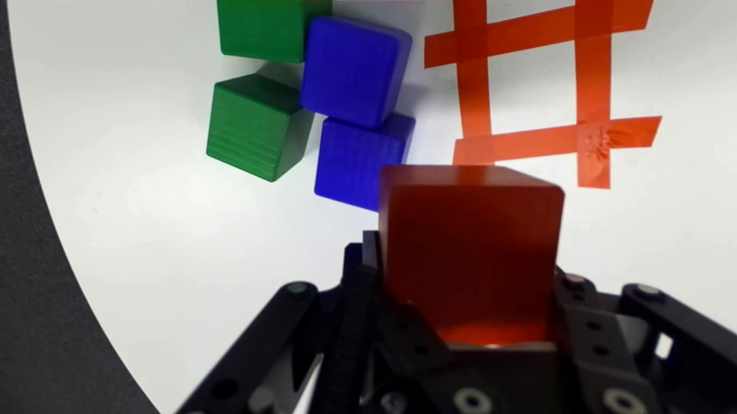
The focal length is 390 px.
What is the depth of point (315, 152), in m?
0.292
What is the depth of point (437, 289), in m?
0.121
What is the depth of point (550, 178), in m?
0.256
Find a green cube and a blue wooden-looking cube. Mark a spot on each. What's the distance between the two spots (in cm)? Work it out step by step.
Green cube: at (259, 118), depth: about 23.4 cm
Blue wooden-looking cube: at (357, 55), depth: about 20.5 cm
Offset in the image plane: about 6.4 cm
Depth offset = 23.4 - 20.5 = 2.9 cm
Distance = sqrt(offset in the image plane^2 + depth offset^2) = sqrt(6.4^2 + 2.9^2) = 7.0 cm
